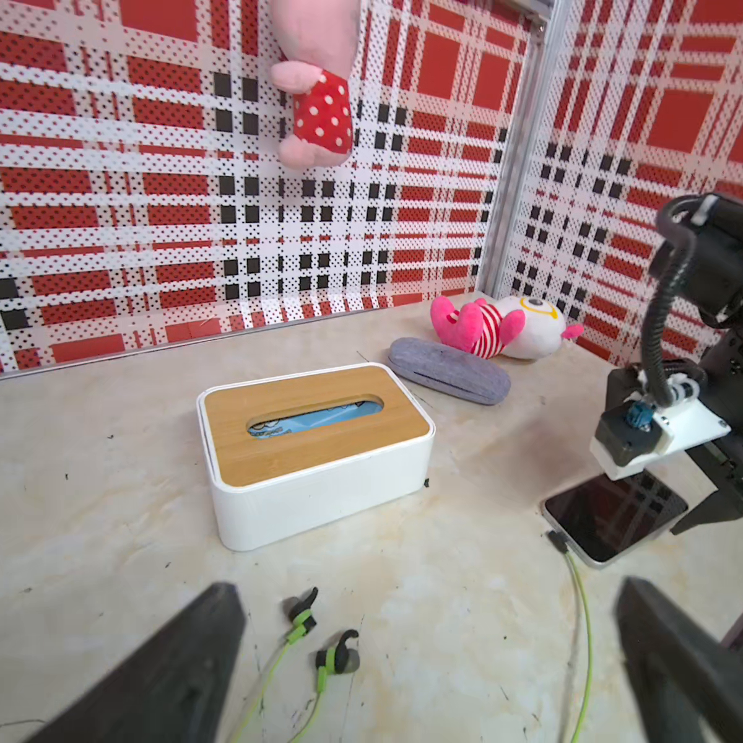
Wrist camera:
1. How much lateral travel brings the tool tip in line with the unplugged black phone at (608, 514)?
About 0.173 meters to the right, I think.
2. How far must you still advance to be level with the unplugged black phone at (608, 514)?
0.234 meters or so.
